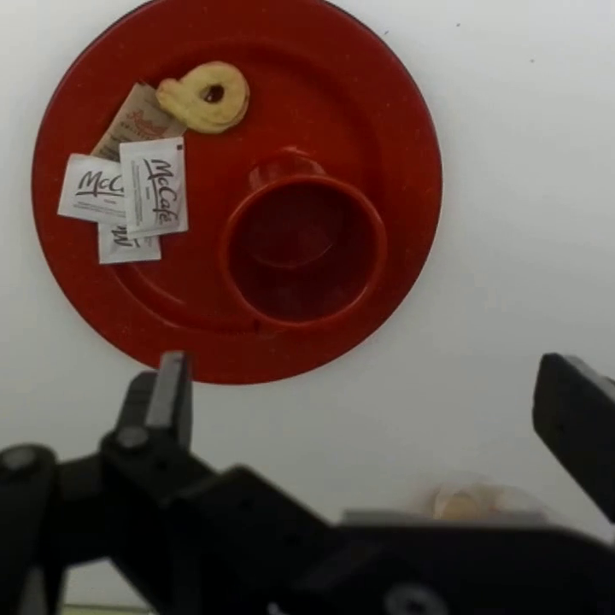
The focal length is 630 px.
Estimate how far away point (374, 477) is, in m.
0.511
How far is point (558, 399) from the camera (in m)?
0.150
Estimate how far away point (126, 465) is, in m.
0.110
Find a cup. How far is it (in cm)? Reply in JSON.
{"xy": [304, 233], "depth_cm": 41.9}
